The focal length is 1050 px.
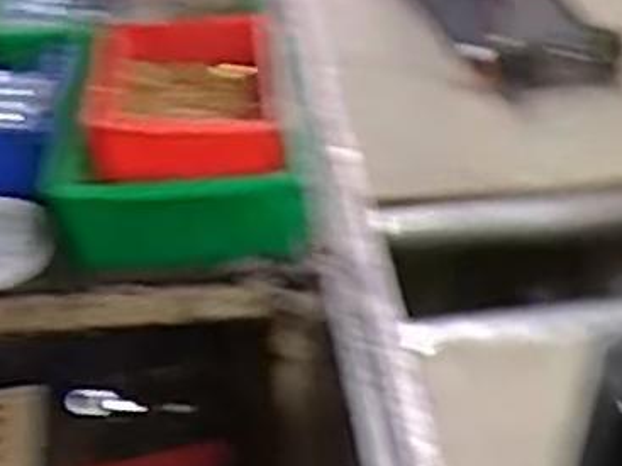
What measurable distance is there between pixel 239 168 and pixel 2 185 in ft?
0.644

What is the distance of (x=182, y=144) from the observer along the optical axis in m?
0.729

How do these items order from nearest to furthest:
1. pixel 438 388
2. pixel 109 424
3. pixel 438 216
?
pixel 438 388, pixel 438 216, pixel 109 424

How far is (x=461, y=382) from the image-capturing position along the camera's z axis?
0.695 meters

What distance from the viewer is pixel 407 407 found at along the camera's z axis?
0.686m

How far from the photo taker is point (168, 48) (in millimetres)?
902

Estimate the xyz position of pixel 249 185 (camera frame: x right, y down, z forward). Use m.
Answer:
(-0.041, -0.032, 0.723)

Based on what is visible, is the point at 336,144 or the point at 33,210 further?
the point at 336,144

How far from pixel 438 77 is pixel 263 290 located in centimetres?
35.1

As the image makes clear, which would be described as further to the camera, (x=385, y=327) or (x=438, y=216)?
(x=438, y=216)

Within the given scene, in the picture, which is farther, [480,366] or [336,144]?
[336,144]

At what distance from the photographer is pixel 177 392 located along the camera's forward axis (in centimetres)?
118.6

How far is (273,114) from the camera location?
2.429ft

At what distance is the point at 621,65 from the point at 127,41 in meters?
0.466

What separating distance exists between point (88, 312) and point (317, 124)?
0.893ft

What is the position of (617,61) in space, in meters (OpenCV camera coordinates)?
(0.298, -0.167, 1.004)

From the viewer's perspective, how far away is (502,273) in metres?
0.887

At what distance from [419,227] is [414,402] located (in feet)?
0.707

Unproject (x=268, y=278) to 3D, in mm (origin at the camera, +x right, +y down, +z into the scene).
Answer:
(-30, 33, 756)

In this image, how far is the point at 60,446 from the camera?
1057 millimetres

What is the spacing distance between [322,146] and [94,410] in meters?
0.397

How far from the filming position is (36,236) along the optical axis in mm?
785

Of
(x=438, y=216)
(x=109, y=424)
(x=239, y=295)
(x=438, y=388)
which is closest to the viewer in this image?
(x=438, y=388)
